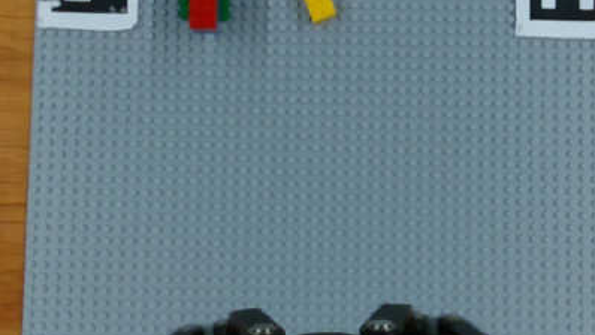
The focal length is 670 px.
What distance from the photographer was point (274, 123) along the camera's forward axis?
446 mm

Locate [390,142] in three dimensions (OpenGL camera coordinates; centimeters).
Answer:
(6.2, 1.6, -44.2)

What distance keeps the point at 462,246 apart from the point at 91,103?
0.856ft

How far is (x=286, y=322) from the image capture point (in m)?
0.443

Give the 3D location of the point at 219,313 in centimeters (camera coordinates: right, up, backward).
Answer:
(-5.1, -9.4, -44.4)

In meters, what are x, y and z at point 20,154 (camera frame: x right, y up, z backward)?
(-0.183, 0.009, -0.455)

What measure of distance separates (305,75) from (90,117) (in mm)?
145

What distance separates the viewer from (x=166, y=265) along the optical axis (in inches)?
17.62

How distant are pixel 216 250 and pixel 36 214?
0.394 ft

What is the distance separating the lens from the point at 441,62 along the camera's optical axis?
0.441m

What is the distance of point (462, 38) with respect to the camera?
0.440 m

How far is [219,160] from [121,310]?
11.5cm

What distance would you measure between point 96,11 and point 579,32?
1.046 ft

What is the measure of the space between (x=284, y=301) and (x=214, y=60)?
0.165 m

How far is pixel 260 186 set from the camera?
1.462 ft

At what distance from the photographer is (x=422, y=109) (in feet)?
1.444

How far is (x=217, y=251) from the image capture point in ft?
1.463

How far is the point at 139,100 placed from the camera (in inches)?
17.73
